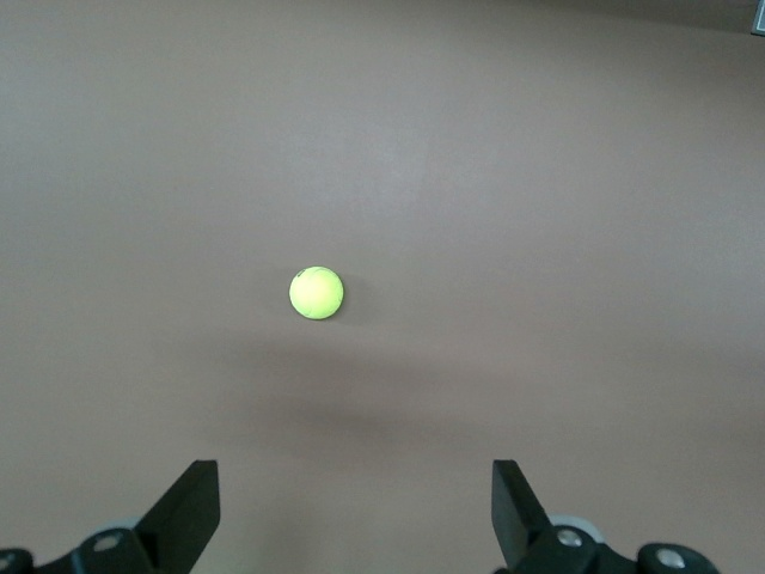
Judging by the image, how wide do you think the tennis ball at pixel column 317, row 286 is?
6.6 cm
